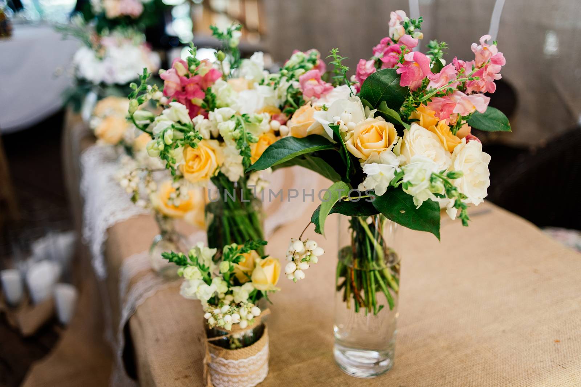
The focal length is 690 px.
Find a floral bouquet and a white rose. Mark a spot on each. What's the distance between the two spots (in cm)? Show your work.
Floral bouquet: at (389, 167), depth ≈ 74.3 cm
White rose: at (471, 170), depth ≈ 74.9 cm
Difference in the image plane ≈ 9.1 cm
Depth difference = 74.9 − 74.3 = 0.6 cm
Total distance = √(difference in the image plane² + depth difference²) = √(9.1² + 0.6²) = 9.1 cm
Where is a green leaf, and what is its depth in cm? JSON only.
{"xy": [290, 150], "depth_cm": 79.8}
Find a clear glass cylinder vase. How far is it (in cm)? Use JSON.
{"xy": [366, 295], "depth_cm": 88.1}
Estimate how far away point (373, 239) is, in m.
0.874
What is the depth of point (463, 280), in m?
1.113
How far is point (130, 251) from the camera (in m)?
1.232
